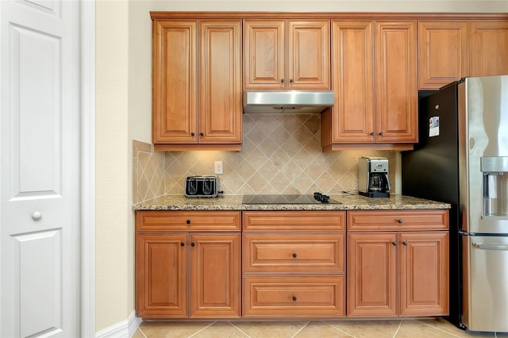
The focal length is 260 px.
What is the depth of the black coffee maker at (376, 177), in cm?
225.4
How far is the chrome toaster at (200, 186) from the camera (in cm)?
230.7
